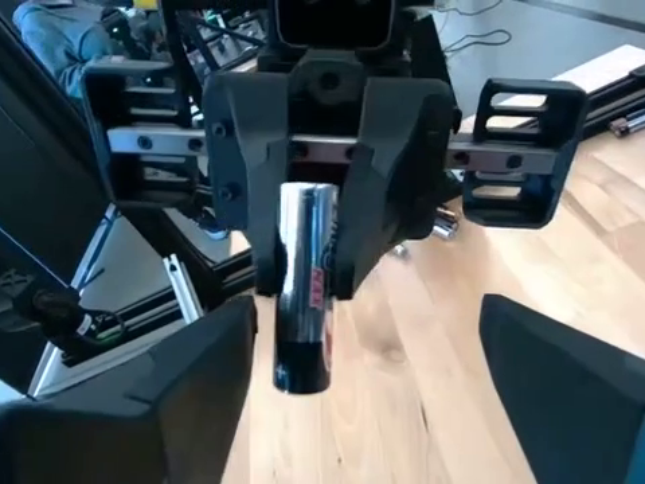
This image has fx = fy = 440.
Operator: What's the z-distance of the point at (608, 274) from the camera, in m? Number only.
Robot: 0.426
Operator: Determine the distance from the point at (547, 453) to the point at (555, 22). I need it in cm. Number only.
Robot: 355.6
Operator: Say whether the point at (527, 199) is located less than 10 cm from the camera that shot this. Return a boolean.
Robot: False
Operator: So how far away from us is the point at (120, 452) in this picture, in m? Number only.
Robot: 0.048
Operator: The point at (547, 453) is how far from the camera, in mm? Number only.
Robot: 80
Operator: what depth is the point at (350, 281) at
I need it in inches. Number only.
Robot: 3.9
